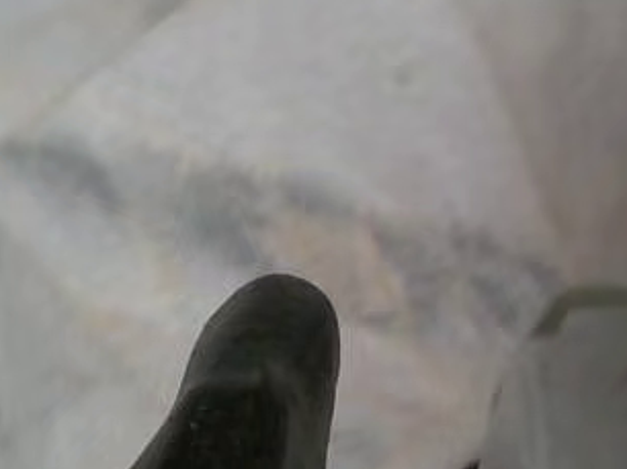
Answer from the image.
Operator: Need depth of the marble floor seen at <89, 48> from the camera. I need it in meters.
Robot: 0.615 m
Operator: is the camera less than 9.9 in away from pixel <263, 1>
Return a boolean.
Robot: false
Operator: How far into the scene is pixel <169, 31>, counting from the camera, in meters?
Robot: 0.611 m
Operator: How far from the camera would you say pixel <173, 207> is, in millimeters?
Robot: 596 mm
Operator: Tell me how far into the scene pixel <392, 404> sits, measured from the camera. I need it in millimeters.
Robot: 563 mm
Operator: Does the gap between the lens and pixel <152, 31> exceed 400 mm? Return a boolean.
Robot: true
